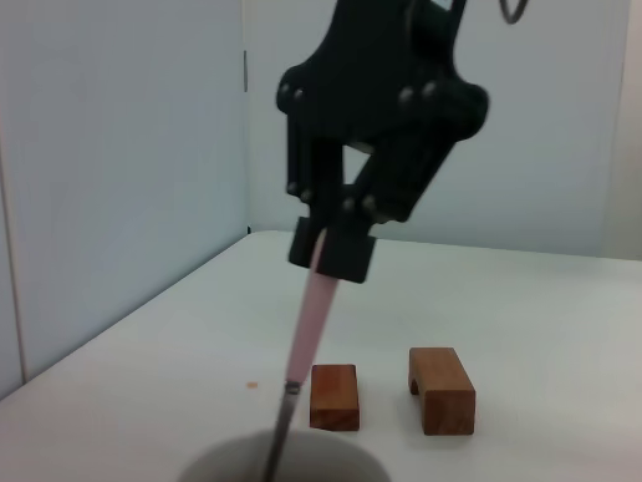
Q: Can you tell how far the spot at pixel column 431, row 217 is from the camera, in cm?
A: 87.4
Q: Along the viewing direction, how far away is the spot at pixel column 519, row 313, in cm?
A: 64.7
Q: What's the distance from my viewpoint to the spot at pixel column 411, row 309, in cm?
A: 65.6
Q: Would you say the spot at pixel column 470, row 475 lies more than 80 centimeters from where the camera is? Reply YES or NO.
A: NO
